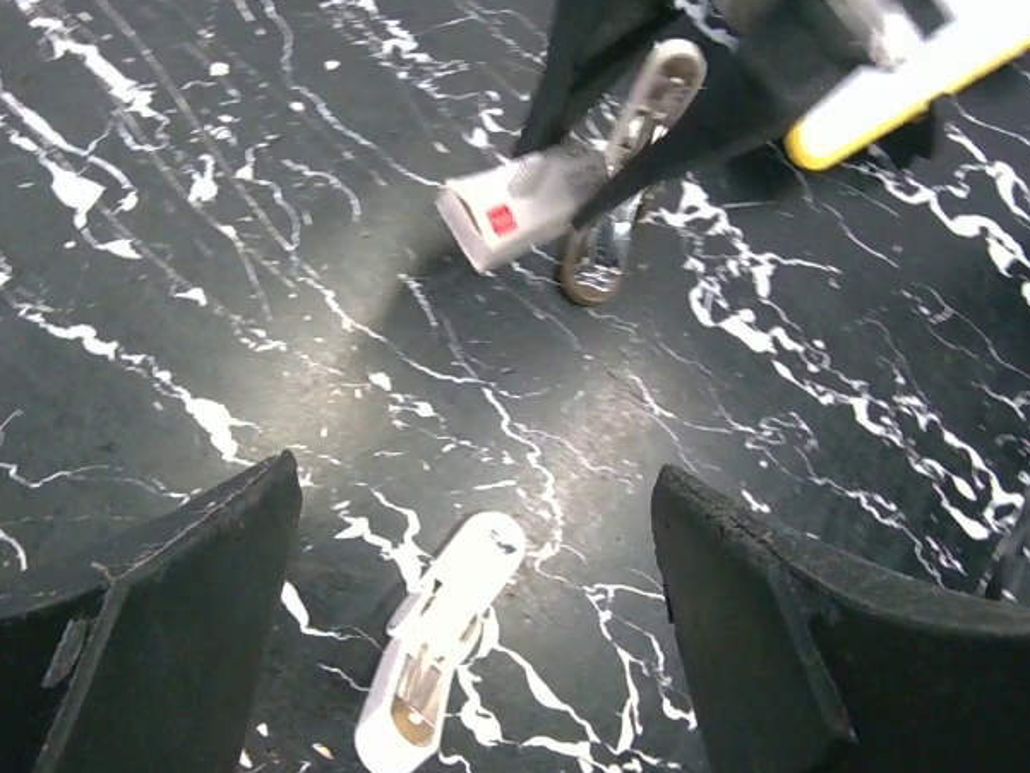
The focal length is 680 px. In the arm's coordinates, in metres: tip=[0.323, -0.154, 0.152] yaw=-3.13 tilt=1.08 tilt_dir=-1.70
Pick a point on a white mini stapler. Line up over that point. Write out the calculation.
White mini stapler: at (439, 648)
Going straight down, the gripper lands at: (392, 501)
Gap right in the image ≈ 0.016 m
Gap up in the image ≈ -0.055 m
Image right, in the arm's axes = (cos(yaw), sin(yaw)) = (cos(-3.13), sin(-3.13)) = (-1.000, -0.012)
Image up, in the arm's axes = (-sin(yaw), cos(yaw)) = (0.012, -1.000)
Move = gap right × image right + gap up × image up = 0.016 × (-1.000, -0.012) + (-0.055) × (0.012, -1.000) = (-0.017, 0.055) m
Goal = tip + move = (0.323, -0.154) + (-0.017, 0.055) = (0.306, -0.099) m
Length of the move = √((-0.017)² + 0.055²) = 0.058 m
Lined up already (within 0.02 m)? 0.058 ≥ 0.02, so no
